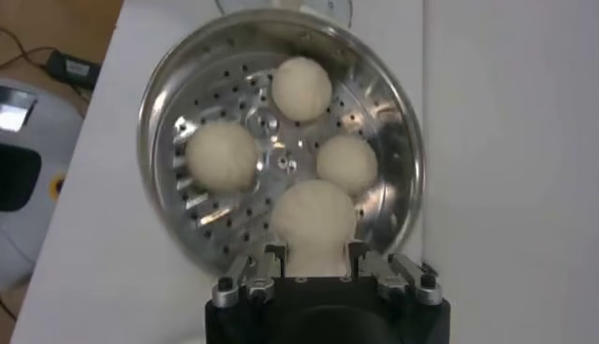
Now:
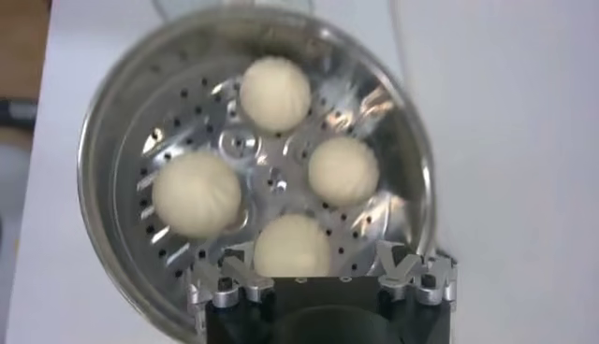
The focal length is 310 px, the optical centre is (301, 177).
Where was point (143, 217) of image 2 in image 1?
[175, 166]
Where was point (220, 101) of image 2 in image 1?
[254, 85]
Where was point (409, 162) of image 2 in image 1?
[405, 162]
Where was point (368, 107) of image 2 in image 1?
[378, 114]
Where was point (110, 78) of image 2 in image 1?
[174, 51]
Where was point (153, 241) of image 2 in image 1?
[179, 186]
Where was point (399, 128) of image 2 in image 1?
[401, 136]
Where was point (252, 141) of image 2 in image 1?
[274, 124]
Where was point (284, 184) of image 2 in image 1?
[294, 165]
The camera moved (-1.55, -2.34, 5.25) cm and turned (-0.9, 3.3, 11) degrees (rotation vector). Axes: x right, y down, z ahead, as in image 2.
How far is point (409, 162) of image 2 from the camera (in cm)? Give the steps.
In image 1: (405, 162)
Lens distortion: small
Without the rotation = (405, 162) rotated by (0.9, -3.3, -11) degrees = (381, 140)
Shift in x = 381 − 409 = -28 px
Pixels from centre = 381 − 301 = 80 px
Depth = (focal length × move right − pixels from centre × move ahead) / shift = (310 × (-1.55) − 80 × 5.25) / (-28) = (-480.5 − 420) / (-28) = -900.5 / (-28) = 32.2 cm
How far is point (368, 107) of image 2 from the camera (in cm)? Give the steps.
In image 1: (378, 114)
Lens distortion: small
Without the rotation = (378, 114) rotated by (0.9, -3.3, -11) degrees = (346, 98)
Shift in x = 346 − 368 = -22 px
Pixels from centre = 346 − 301 = 45 px
Depth = (focal length × move right − pixels from centre × move ahead) / shift = (310 × (-1.55) − 45 × 5.25) / (-22) = (-480.5 − 236.25) / (-22) = -716.75 / (-22) = 32.6 cm
